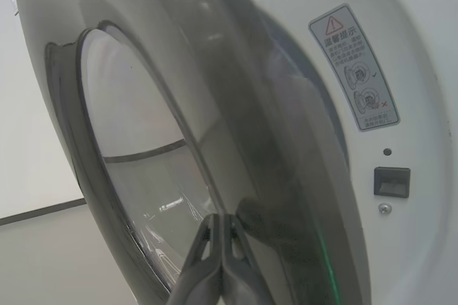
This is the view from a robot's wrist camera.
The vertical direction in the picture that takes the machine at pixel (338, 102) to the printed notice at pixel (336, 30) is up.
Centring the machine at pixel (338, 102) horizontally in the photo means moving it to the left.
